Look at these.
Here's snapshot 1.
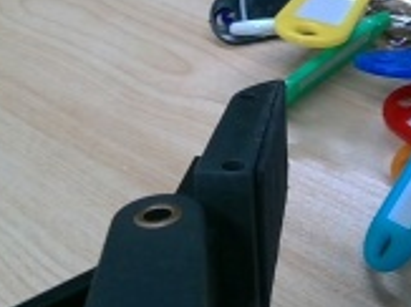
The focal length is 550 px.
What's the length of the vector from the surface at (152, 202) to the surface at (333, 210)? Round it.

8 cm.

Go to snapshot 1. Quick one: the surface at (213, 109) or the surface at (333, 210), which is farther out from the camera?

The surface at (213, 109).

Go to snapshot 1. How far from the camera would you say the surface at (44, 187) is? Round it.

19 cm.

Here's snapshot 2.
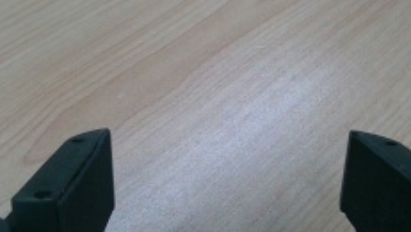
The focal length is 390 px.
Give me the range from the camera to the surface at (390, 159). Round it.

8 cm.

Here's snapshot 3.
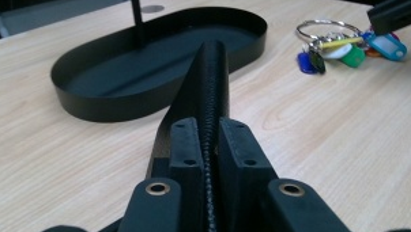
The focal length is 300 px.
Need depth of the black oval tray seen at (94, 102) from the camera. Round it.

27 cm.

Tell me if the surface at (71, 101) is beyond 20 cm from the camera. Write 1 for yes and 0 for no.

1

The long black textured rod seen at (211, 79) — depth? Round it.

19 cm.

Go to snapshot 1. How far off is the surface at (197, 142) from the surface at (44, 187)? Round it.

5 cm.

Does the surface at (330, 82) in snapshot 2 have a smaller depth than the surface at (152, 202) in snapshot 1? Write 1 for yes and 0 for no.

0

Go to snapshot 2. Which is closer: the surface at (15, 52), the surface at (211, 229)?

The surface at (211, 229).

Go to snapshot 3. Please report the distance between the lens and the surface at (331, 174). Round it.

24 cm.

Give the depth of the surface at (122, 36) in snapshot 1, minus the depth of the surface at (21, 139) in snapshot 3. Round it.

-5 cm.

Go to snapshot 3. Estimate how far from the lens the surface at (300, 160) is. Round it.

25 cm.

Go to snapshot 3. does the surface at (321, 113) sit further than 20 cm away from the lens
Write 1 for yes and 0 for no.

1

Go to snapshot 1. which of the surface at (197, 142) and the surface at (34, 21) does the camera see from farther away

The surface at (34, 21).

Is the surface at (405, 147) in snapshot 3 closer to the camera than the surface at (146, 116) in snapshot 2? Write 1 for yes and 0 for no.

0

